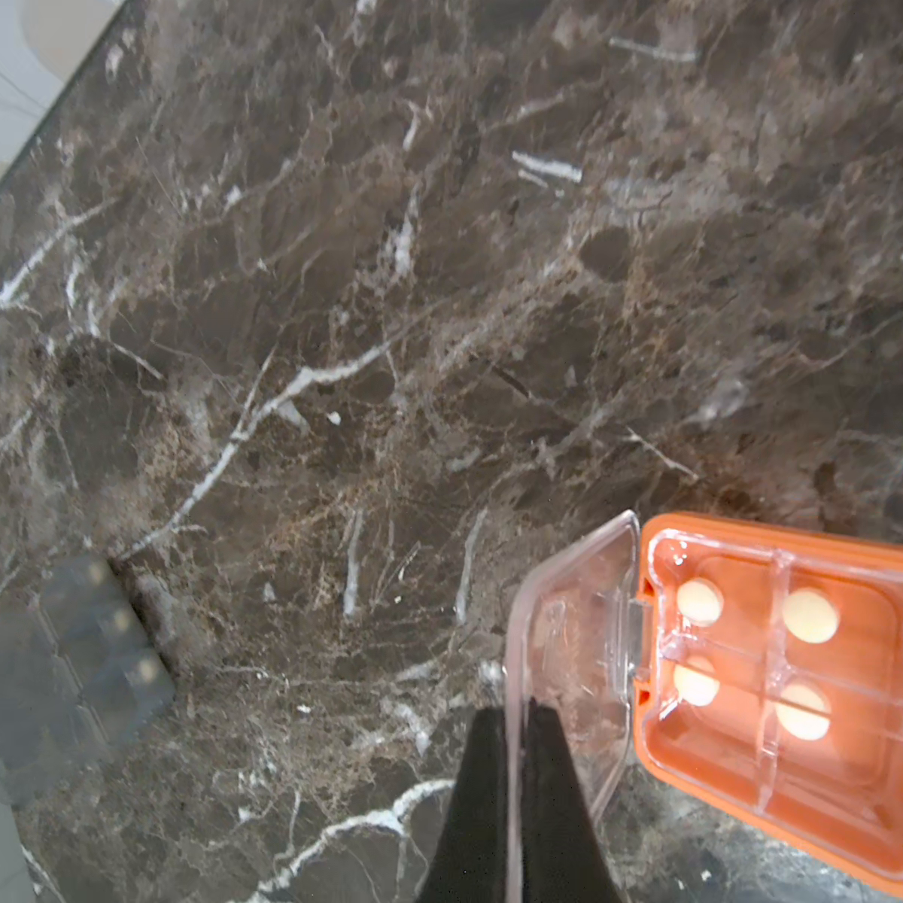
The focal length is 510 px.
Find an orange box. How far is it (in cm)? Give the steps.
Pixel: (798, 719)
Edge pixels: (717, 807), (764, 526)
Size in the image = √((764 − 717)² + (807 − 526)²) = 285 px
Real size ≈ 6.8 cm
Depth = focal length × real size / size in the image = 510 × 6.8 / 285 = 12.2 cm
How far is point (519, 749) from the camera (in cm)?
8.4
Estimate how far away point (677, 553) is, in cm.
13.1
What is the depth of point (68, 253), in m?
0.274
